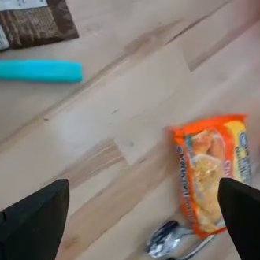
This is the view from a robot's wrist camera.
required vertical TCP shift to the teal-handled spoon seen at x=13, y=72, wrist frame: 39 millimetres up.
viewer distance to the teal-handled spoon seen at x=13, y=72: 213 millimetres.
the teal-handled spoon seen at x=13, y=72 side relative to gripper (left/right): Left.
